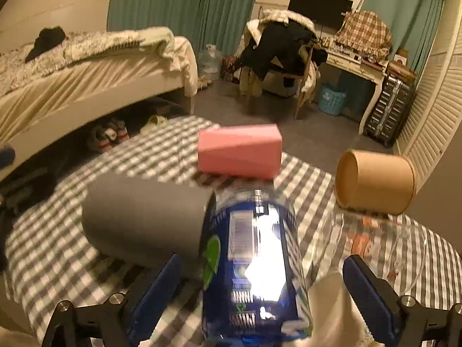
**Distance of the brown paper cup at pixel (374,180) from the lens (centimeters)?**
That's 22.4 centimeters.

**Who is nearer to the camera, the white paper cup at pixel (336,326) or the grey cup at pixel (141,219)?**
The white paper cup.

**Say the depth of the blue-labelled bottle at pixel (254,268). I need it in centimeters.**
Depth: 11.4 centimeters.

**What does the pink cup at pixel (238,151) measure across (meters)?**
It measures about 0.062 meters.

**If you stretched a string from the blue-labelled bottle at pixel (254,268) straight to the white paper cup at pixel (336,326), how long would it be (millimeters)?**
They're about 57 millimeters apart.

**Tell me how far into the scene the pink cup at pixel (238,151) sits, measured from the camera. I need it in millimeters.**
It's 237 millimeters away.

